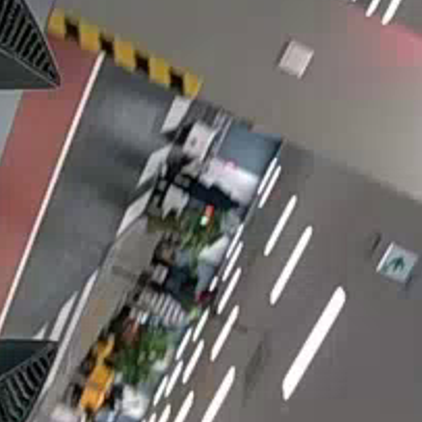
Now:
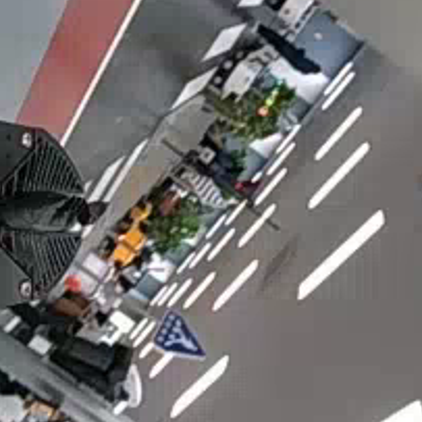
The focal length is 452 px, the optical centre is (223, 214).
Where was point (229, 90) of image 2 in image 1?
[168, 207]
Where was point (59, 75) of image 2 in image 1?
out of view
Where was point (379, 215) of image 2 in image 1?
[339, 292]
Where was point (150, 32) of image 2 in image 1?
[83, 169]
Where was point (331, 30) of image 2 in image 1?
[249, 137]
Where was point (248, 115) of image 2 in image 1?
[191, 226]
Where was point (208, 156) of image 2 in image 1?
[161, 275]
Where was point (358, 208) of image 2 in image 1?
[318, 291]
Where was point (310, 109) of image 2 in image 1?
[249, 207]
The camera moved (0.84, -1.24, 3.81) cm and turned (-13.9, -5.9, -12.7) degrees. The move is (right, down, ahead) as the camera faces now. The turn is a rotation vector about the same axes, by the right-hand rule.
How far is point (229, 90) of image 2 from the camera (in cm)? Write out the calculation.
Match in image 1: (168, 207)
Lens distortion: small
With the camera's turn undone = (168, 207) rotated by (13.9, 5.9, 12.7) degrees = (229, 89)
Shift in y = 89 - 90 = -1 px, too small to triangulate
Depth by eye ≈ 896.4 cm
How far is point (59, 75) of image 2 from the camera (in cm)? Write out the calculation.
Match in image 1: out of view, so can't triangulate
Depth by eye ≈ 278.9 cm
